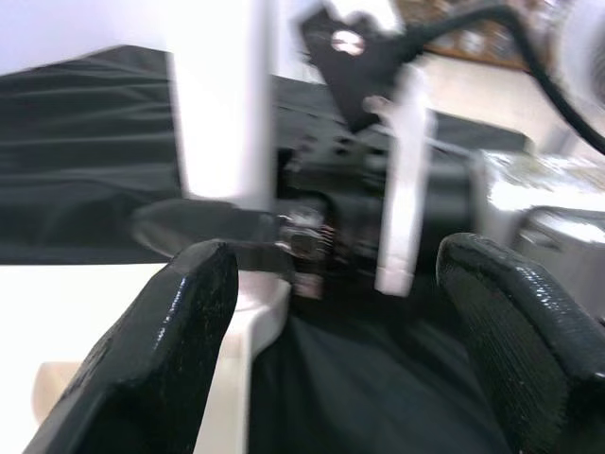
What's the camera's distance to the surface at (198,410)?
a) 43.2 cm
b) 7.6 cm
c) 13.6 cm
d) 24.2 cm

b

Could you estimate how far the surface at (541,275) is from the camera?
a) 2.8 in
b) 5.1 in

a

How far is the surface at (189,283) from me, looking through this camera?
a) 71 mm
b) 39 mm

a

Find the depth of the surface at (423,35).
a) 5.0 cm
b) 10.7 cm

b

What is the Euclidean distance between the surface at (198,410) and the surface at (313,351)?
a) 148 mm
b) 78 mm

a

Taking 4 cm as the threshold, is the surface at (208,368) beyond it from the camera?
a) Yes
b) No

a

